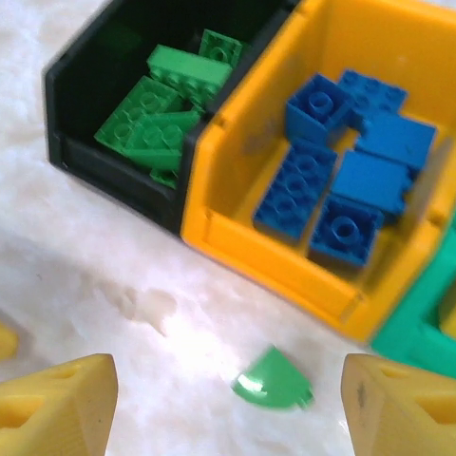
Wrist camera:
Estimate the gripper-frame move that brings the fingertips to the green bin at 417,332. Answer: 91 millimetres right, then 49 millimetres down, then 70 millimetres forward
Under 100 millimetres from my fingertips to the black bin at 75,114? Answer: no
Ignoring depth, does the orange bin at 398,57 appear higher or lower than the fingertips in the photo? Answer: higher
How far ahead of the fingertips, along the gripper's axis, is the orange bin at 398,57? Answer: approx. 192 millimetres
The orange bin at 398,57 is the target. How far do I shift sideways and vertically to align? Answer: 109 millimetres right, then 70 millimetres up
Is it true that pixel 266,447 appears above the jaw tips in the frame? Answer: no
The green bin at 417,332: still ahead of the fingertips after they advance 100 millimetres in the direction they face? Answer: no
